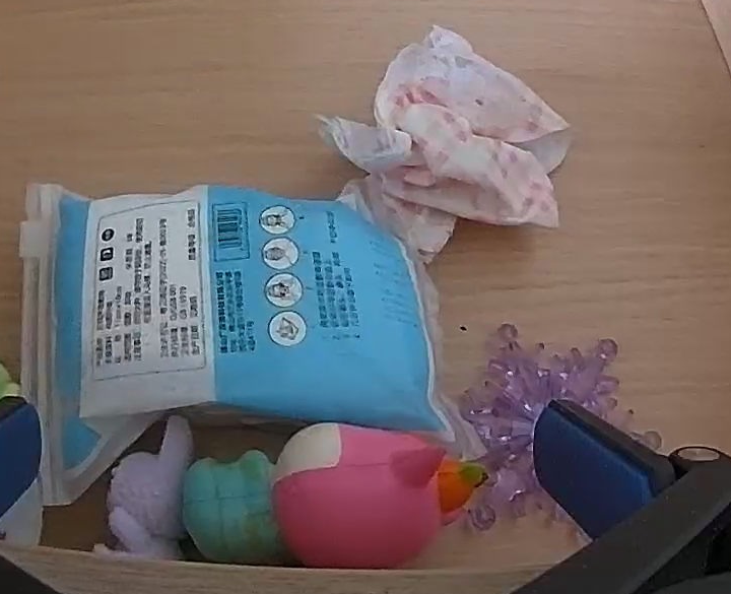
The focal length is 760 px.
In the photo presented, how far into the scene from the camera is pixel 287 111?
270 mm

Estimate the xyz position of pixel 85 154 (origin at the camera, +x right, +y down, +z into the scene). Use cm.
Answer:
(-10.3, -5.2, 26.1)

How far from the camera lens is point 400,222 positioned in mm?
252

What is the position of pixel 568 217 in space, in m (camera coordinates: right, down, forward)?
(0.072, -0.027, 0.261)

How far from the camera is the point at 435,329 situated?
0.239 metres

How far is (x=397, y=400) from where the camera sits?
0.218m

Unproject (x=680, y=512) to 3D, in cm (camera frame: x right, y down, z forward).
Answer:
(3.6, 2.5, 7.8)

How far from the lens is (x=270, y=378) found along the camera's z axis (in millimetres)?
213

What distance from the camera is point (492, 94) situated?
0.866ft

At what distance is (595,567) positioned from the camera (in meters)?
0.070

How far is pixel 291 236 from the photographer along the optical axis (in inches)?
9.18

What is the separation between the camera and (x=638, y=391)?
9.26 inches
